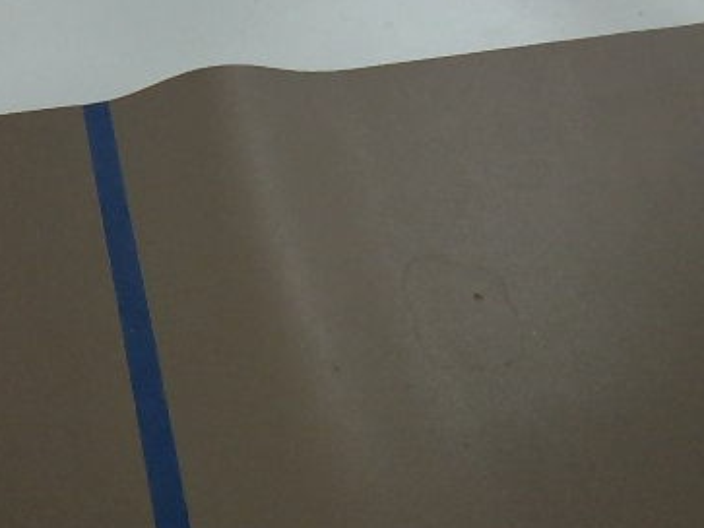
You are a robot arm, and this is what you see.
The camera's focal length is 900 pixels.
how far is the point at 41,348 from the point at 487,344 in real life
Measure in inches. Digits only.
6.0

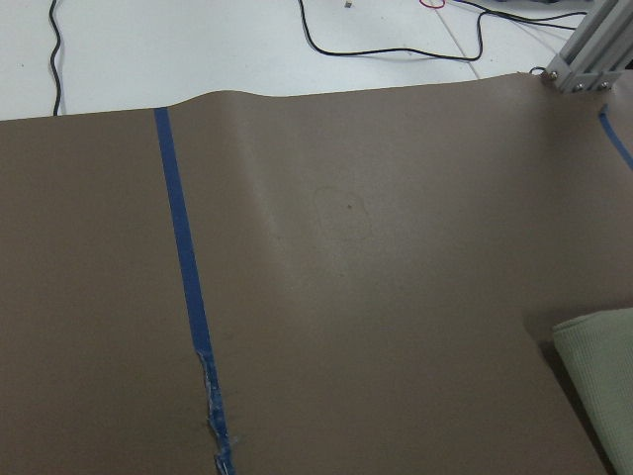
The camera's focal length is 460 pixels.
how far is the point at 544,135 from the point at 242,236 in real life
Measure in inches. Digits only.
11.5

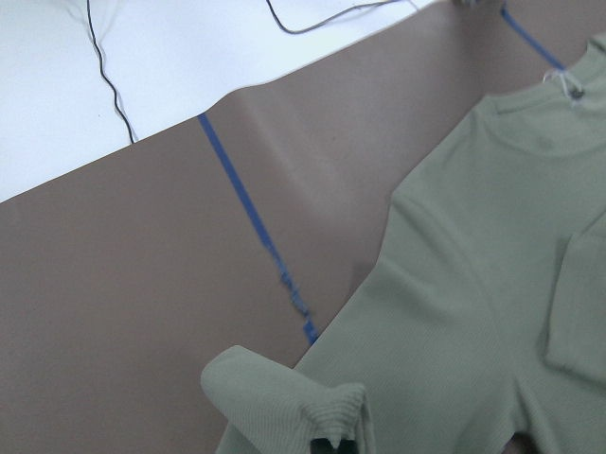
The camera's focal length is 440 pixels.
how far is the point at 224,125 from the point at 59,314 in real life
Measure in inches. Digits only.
10.6

